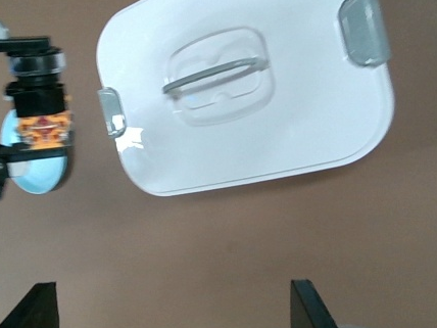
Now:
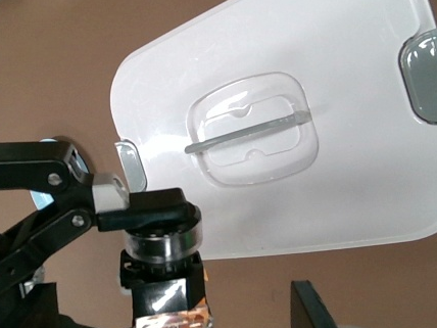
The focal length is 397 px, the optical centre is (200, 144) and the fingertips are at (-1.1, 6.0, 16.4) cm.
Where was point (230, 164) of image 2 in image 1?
[200, 106]
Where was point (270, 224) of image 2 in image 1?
[229, 158]
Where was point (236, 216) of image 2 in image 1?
[202, 152]
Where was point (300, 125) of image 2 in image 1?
[260, 71]
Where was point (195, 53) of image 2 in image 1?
[176, 11]
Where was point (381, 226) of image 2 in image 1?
[318, 153]
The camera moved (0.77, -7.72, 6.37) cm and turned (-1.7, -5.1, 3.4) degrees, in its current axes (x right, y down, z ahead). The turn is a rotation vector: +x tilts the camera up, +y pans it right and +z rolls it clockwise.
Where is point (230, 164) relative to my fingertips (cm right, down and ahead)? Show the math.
Same point in image 1: (200, 106)
Lens distortion: small
Without the rotation = (200, 106) rotated by (1.7, 5.1, -3.4) degrees = (233, 93)
Shift in y = 93 − 164 = -71 px
Pixels from centre = 93 − 144 = -51 px
Depth = (focal length × move down − pixels from centre × move ahead) / shift = (397 × (-7.72) − (-51) × 6.37) / (-71) = (-3064.84 − (-324.87)) / (-71) = -2739.97 / (-71) = 38.6 cm
Right of the camera = (x − centre x) × depth / focal length = (230 − 200) × 38.6 / 397 = 2.9 cm
Down from the camera = (y − centre y) × depth / focal length = (164 − 144) × 38.6 / 397 = 1.9 cm
Offset = (right, down, depth) − fingertips = (2.9, 1.9, 38.6) − (-1.1, 6.0, 16.4) = (4.0, -4.1, 22.2) cm
Is that point where the fingertips would close? no
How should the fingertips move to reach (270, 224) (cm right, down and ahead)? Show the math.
Same point in image 1: (229, 158)
Lens distortion: small
Without the rotation = (229, 158) rotated by (1.7, 5.1, -3.4) degrees = (265, 143)
Shift in y = 143 − 224 = -81 px
Pixels from centre = 143 − 144 = -1 px
Depth = (focal length × move down − pixels from centre × move ahead) / shift = (397 × (-7.72) − (-1) × 6.37) / (-81) = (-3064.84 − (-6.37)) / (-81) = -3058.47 / (-81) = 37.8 cm
Right of the camera = (x − centre x) × depth / focal length = (270 − 200) × 37.8 / 397 = 6.7 cm
Down from the camera = (y − centre y) × depth / focal length = (224 − 144) × 37.8 / 397 = 7.6 cm
Offset = (right, down, depth) − fingertips = (6.7, 7.6, 37.8) − (-1.1, 6.0, 16.4) = (7.8, 1.6, 21.4) cm
Is that point where the fingertips would close? no
